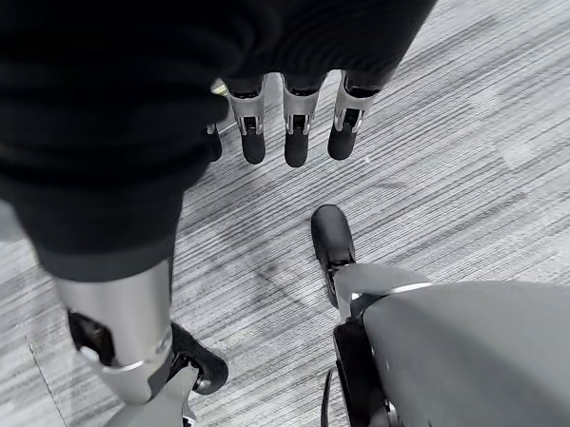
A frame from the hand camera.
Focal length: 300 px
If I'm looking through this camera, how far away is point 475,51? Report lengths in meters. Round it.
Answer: 0.56 m
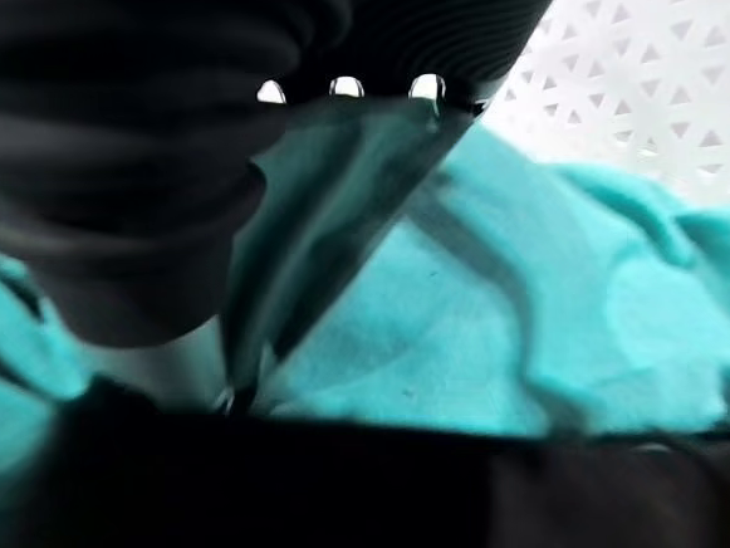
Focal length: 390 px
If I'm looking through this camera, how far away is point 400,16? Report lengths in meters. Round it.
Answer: 0.08 m
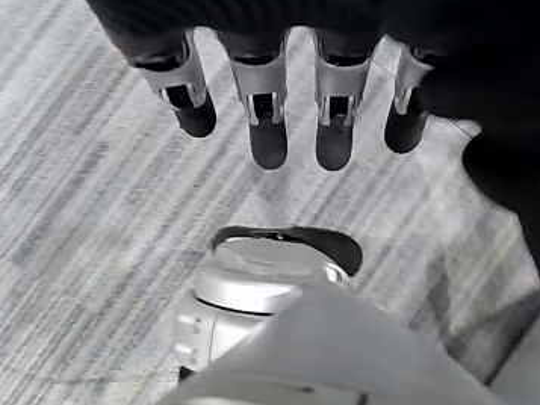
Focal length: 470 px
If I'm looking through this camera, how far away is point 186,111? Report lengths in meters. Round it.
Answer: 0.17 m
